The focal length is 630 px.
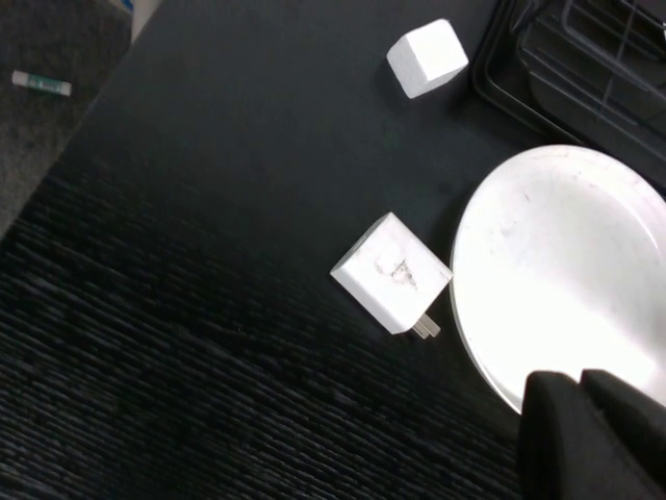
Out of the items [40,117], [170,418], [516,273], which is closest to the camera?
[170,418]

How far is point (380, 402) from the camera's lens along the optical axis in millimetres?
367

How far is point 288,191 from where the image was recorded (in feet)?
1.253

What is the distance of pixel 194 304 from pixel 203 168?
0.081m

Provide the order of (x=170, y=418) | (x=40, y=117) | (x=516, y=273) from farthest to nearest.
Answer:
1. (x=40, y=117)
2. (x=516, y=273)
3. (x=170, y=418)

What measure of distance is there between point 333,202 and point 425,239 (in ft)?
0.212

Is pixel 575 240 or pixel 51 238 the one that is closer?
pixel 51 238

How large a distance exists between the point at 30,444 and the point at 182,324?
0.301 ft

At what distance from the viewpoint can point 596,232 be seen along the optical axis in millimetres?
441

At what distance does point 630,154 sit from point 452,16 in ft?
0.527

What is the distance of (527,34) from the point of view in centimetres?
41.8

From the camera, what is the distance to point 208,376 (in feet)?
1.118

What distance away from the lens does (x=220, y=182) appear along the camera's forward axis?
1.213 feet

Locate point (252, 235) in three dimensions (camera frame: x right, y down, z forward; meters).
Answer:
(-0.045, -0.013, 0.368)

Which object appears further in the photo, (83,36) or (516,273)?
(83,36)

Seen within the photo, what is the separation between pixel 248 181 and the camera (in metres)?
0.375

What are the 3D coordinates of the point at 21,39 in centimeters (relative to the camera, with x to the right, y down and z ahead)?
(-61.5, -43.9, 126.5)

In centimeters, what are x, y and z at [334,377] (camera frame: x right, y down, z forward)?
(0.3, 6.9, 36.2)

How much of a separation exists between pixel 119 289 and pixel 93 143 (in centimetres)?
8.4

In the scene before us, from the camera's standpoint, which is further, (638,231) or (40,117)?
(40,117)

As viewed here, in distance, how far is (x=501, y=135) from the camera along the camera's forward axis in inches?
17.43

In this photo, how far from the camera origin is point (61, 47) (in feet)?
4.215

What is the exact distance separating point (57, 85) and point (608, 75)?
1.105m
